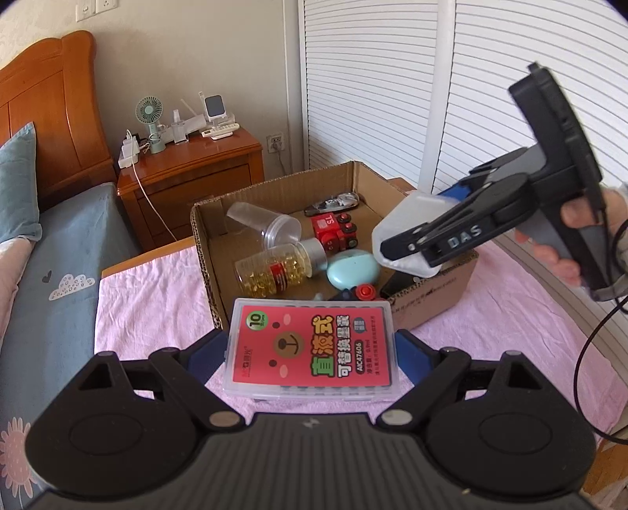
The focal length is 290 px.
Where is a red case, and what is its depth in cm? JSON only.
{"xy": [309, 345], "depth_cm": 13.7}
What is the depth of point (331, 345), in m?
0.137
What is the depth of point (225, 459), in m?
0.045
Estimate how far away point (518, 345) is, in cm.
26.0
